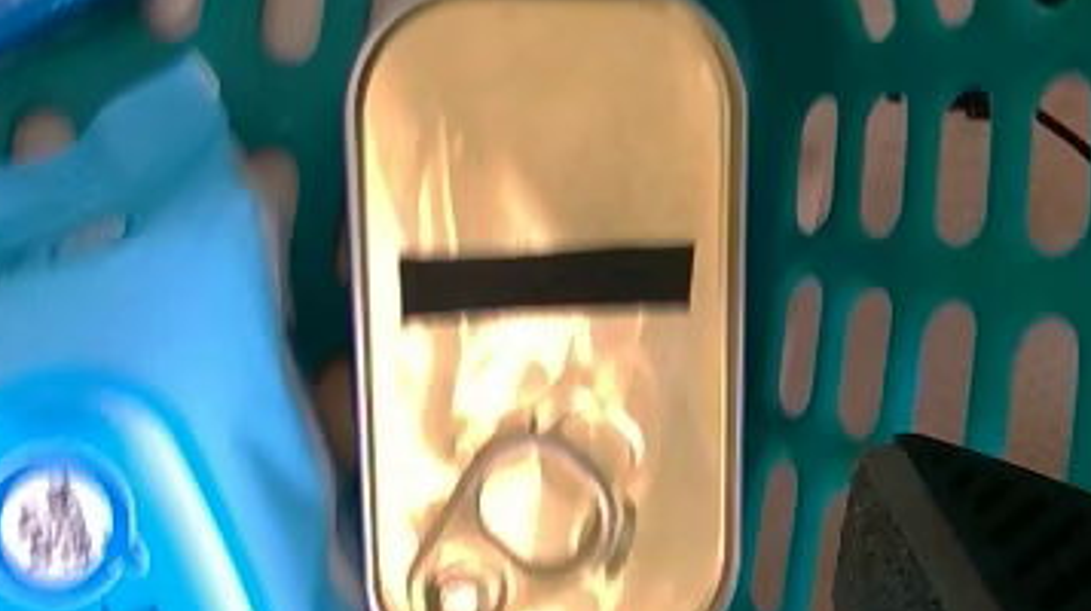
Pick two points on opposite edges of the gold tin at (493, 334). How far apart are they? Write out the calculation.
True size ≈ 5.6 cm
Endpoints: (359, 334), (741, 334)
Size in the image = 741 - 359 = 382 px
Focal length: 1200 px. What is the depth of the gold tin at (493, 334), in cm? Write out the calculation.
Depth = focal length · true size / size in the image = 1200 · 5.6 / 382 = 17.6 cm
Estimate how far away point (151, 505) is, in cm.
15.7
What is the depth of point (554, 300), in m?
0.171
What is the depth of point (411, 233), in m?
0.165
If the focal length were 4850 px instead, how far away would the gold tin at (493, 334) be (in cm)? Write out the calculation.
Depth = focal length · true size / size in the image = 4850 · 5.6 / 382 = 71.1 cm
